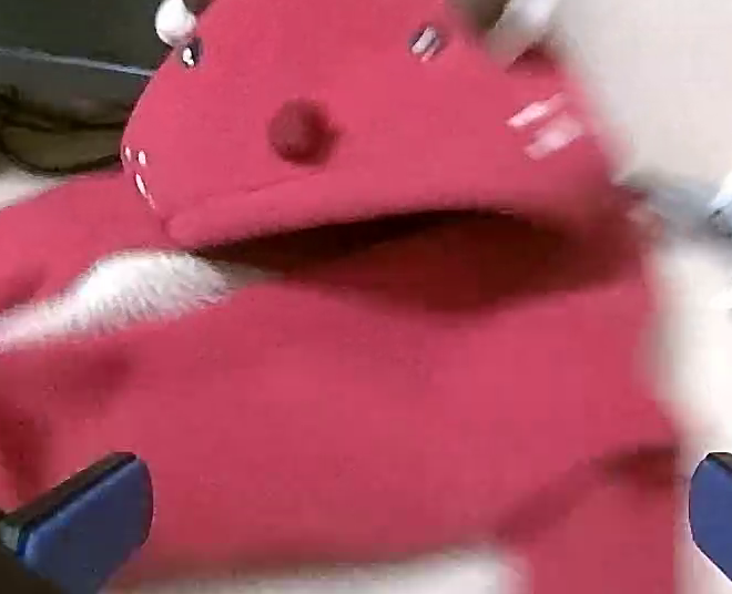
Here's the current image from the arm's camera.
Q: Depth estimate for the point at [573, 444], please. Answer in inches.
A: Roughly 9.3 in.
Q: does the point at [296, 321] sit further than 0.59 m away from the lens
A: nope
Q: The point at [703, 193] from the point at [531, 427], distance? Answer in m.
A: Somewhere around 0.249 m.
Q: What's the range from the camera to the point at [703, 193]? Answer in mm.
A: Its depth is about 429 mm.
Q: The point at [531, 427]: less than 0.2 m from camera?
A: nope
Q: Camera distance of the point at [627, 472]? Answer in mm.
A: Maybe 231 mm.
